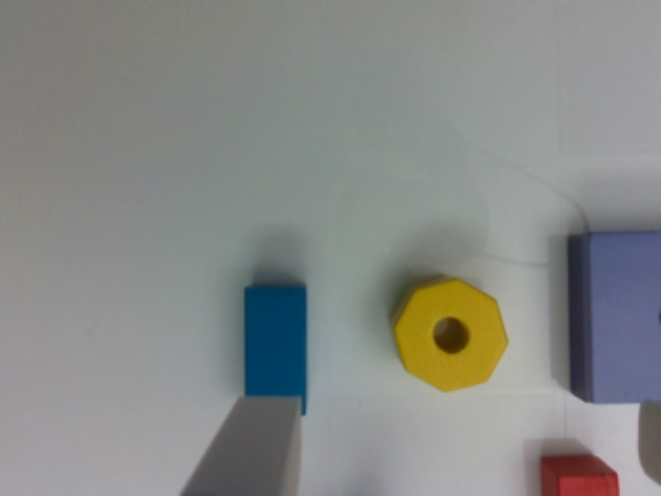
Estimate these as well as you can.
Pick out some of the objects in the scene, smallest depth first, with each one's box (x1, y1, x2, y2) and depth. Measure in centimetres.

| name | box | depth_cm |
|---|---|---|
| blue rectangular block | [568, 231, 661, 403] | 29.1 |
| red cube | [541, 455, 620, 496] | 29.5 |
| blue rectangular block | [246, 285, 306, 413] | 29.7 |
| yellow heptagonal nut | [392, 279, 508, 393] | 30.9 |

